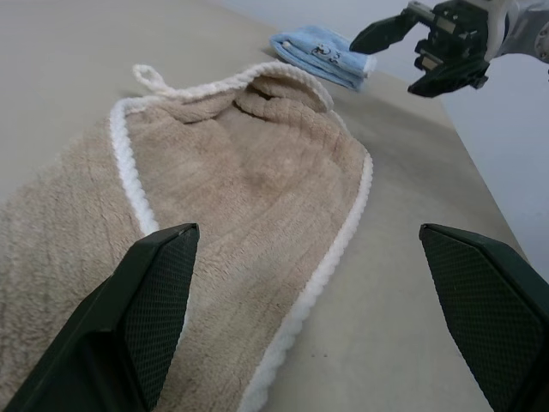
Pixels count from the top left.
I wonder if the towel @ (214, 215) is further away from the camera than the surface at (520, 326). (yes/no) Yes.
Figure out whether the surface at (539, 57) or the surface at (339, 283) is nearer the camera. The surface at (339, 283).
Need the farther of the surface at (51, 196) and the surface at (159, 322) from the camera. The surface at (51, 196).
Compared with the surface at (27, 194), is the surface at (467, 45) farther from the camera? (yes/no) Yes.
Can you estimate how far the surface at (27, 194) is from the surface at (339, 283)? 16.0cm.
